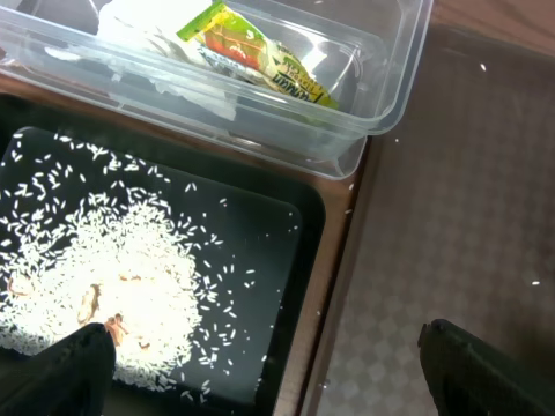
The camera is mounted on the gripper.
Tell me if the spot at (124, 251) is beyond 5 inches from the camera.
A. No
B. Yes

B

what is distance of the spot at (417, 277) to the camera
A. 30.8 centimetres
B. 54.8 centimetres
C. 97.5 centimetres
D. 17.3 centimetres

A

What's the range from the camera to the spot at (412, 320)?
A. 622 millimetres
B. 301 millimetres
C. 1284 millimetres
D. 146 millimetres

B

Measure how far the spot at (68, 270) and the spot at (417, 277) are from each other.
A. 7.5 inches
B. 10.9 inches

B

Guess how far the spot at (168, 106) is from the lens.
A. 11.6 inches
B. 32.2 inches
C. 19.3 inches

A

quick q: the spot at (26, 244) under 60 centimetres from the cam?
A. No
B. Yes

B

